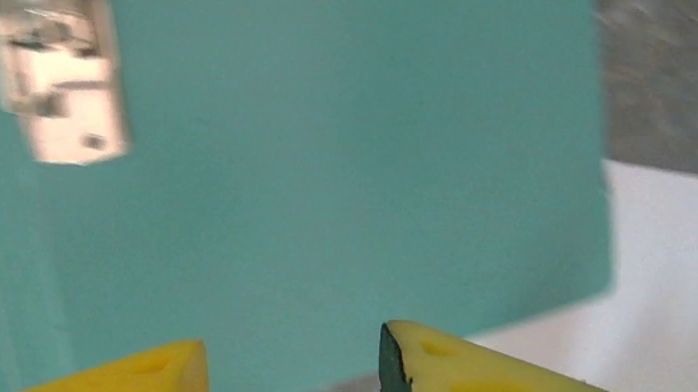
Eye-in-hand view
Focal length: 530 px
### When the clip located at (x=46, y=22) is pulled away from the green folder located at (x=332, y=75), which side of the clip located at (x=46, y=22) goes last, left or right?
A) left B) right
B) right

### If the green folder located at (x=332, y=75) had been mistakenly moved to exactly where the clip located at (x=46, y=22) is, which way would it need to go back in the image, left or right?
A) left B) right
B) right

